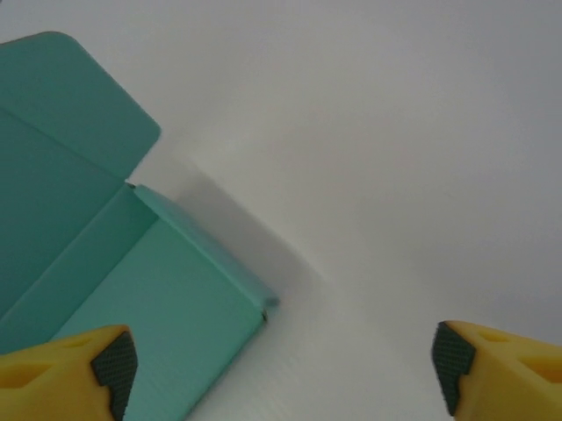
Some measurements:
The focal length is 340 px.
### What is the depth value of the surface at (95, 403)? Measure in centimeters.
7.6 cm

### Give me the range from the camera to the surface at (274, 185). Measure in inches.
9.1 in

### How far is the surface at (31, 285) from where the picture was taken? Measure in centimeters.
17.8 cm

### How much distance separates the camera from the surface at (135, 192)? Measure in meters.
0.192 m

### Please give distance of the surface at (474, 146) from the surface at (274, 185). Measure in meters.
0.133 m

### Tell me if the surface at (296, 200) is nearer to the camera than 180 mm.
No

